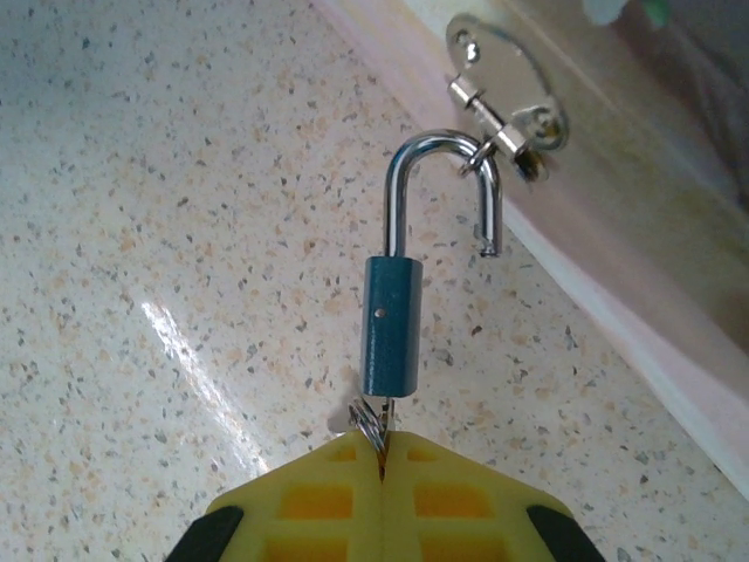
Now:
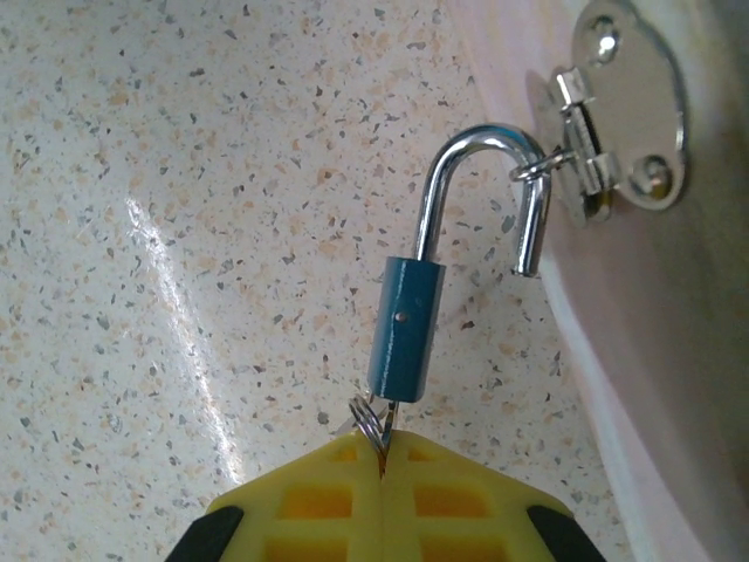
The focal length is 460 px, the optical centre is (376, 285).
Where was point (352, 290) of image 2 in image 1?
hidden
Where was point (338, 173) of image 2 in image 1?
[320, 240]
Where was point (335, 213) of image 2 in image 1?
[328, 274]
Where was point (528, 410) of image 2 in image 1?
[561, 389]
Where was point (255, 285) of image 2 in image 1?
[280, 359]
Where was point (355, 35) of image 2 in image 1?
[298, 127]
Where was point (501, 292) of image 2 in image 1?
[494, 290]
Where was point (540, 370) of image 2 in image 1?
[557, 348]
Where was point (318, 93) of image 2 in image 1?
[283, 182]
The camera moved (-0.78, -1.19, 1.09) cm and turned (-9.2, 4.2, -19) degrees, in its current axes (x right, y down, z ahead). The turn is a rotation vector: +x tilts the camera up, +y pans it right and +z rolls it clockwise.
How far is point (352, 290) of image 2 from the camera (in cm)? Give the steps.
In image 1: hidden, so can't triangulate
Estimated depth ≈ 12.8 cm
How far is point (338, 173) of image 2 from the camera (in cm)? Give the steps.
In image 1: (320, 240)
Lens distortion: small
Corrected for the turn = (320, 240) rotated by (9.2, -4.2, 19) degrees = (315, 142)
Parallax in y = 142 - 173 = -31 px
Pixels from centre = 142 - 285 = -143 px
Depth = (focal length × move down - pixels from centre × move ahead) / parallax = (460 × (-1.19) - (-143) × 1.09) / (-31) = (-547.4 - (-155.87)) / (-31) = -391.53 / (-31) = 12.6 cm
